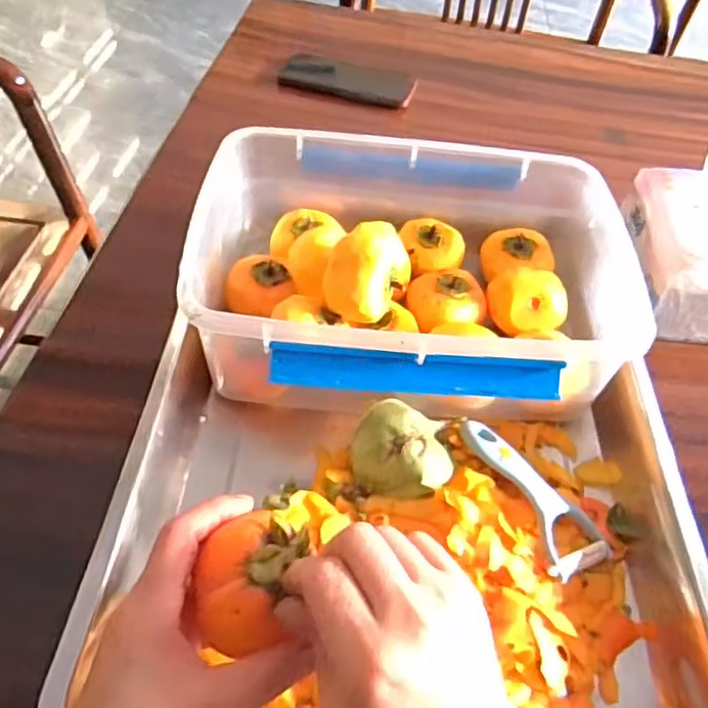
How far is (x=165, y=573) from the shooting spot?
28.4 cm

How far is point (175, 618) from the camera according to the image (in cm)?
27.7

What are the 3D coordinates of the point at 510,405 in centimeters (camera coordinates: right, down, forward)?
(11.5, 3.8, 47.2)

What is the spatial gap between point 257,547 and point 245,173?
0.326 meters

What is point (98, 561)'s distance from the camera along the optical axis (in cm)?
35.8

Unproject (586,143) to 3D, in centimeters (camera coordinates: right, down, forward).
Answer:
(28.2, -25.4, 75.4)

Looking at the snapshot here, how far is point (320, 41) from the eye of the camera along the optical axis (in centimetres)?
84.9

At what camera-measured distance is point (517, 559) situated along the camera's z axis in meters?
0.378

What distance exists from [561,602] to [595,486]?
0.346 feet

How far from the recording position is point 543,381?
1.356 ft

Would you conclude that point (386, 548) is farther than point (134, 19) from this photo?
No

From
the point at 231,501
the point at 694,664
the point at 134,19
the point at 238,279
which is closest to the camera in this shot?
the point at 231,501

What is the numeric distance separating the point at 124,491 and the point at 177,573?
0.379 feet

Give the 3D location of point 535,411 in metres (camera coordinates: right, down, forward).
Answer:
(0.134, 0.042, 0.473)

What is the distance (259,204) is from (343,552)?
38.2cm

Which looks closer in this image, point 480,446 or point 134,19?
point 480,446

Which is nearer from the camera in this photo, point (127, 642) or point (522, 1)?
point (127, 642)

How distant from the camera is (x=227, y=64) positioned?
781 millimetres

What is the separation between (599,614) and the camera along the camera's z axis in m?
0.389

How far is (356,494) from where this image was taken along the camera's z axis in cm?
43.5

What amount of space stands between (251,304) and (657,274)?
0.335 metres

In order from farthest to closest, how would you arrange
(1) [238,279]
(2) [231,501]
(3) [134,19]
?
(3) [134,19] > (1) [238,279] > (2) [231,501]

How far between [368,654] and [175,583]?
0.093 m
